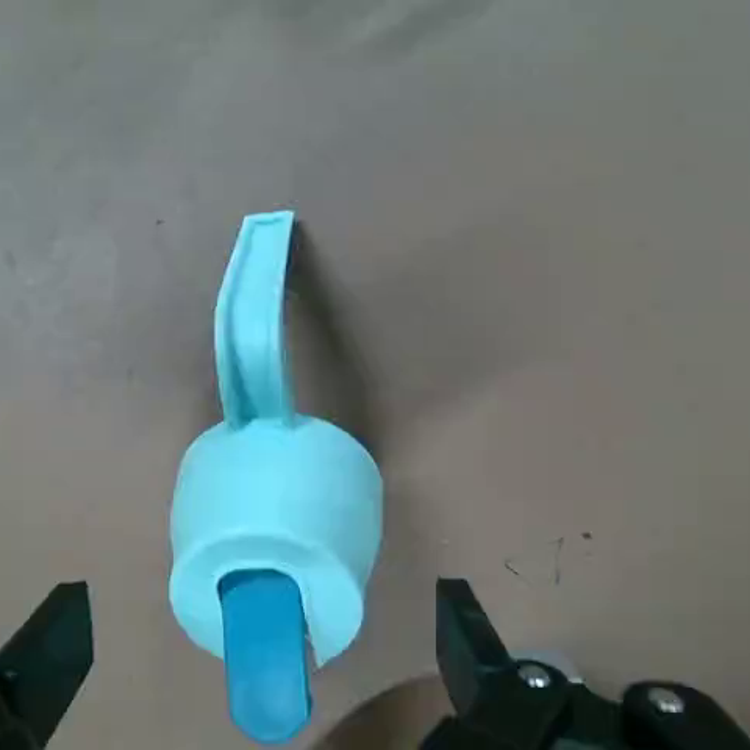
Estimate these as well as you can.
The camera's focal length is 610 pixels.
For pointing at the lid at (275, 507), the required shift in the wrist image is up.
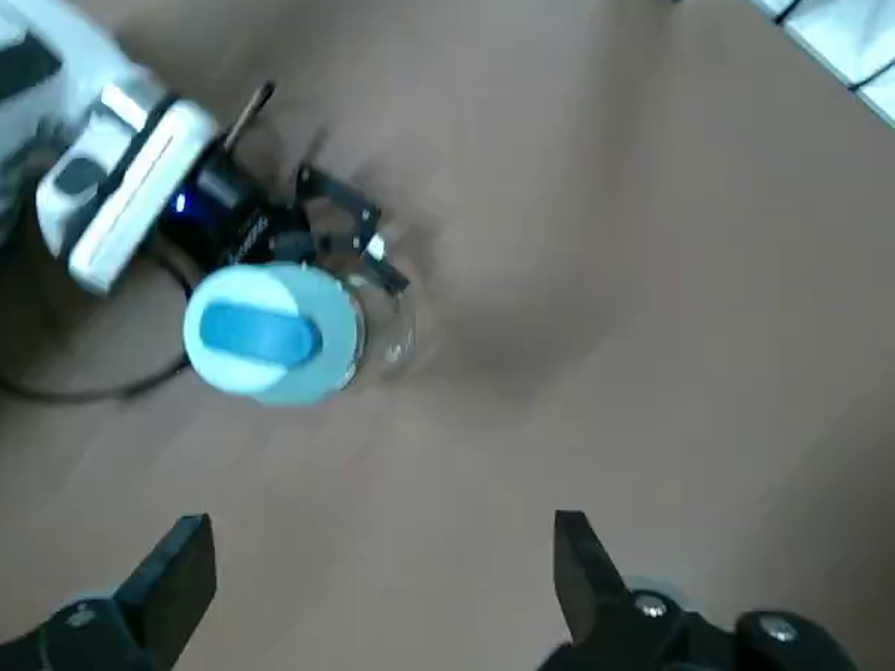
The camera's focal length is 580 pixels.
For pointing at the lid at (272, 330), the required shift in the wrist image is up.
